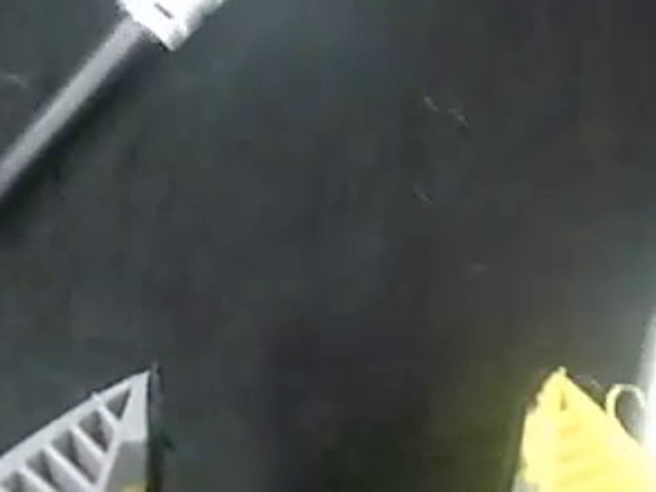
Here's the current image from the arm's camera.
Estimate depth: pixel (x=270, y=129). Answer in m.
0.149

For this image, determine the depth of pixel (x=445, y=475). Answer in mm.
137

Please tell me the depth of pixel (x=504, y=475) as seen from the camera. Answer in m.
0.135

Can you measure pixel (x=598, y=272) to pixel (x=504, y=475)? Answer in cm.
2.9

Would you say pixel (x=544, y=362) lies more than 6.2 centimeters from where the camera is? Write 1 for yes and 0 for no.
1

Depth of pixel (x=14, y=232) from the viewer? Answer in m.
0.153

